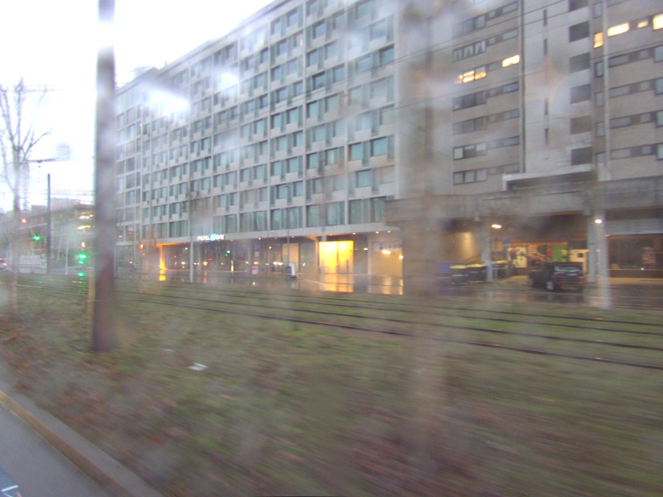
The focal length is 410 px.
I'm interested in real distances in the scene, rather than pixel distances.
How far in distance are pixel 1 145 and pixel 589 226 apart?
38485mm

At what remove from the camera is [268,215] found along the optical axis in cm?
4945

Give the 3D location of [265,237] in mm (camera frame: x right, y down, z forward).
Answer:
(-8000, -1246, 49701)

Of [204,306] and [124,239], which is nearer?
[204,306]

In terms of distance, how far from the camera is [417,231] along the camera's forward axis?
134 feet

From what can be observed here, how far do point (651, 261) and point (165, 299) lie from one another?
34.8 meters

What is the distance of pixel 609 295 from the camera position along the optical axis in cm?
1170

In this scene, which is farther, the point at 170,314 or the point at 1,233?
the point at 1,233

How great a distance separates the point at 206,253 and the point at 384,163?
46426mm

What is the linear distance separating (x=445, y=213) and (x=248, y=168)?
92.0 feet

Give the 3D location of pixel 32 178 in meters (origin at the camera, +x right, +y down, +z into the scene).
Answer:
(-7.21, -1.64, 9.52)

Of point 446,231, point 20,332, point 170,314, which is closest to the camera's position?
point 20,332

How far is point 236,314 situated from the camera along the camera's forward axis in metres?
10.2

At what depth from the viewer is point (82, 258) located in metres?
69.5

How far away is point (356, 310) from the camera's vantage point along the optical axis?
447 inches

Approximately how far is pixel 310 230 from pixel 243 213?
1179 cm

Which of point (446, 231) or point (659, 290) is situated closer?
point (659, 290)

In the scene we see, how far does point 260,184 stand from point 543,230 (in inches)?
1215

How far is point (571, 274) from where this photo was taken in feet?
79.7

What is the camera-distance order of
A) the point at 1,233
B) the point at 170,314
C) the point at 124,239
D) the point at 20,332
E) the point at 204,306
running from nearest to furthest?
the point at 20,332, the point at 170,314, the point at 204,306, the point at 1,233, the point at 124,239

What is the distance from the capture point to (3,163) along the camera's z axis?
9.05 metres

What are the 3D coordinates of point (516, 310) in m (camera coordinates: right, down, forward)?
(4.86, 1.59, 11.23)

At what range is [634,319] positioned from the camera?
992cm
